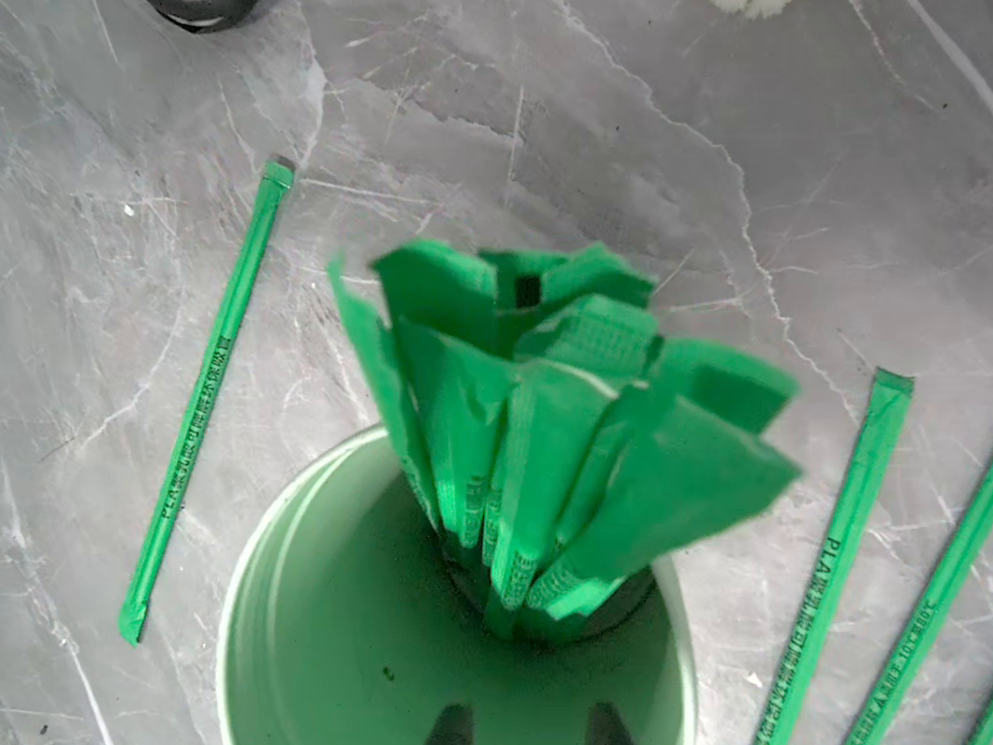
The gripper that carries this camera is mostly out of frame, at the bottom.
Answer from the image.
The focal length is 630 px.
The side offset from the fingertips to the green straw near <278, 179> works out to 111 mm left.
The camera depth at the green straw near <278, 179> is 296 mm.
